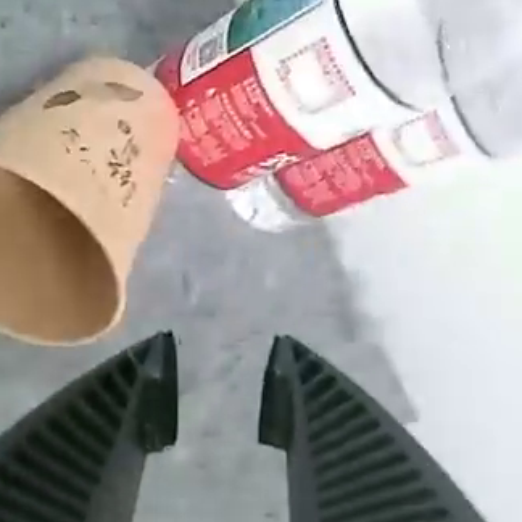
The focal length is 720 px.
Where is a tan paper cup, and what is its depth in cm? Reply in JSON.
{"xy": [26, 224], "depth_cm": 26.4}
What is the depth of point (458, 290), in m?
0.377
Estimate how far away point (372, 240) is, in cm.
39.4
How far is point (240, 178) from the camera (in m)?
0.304
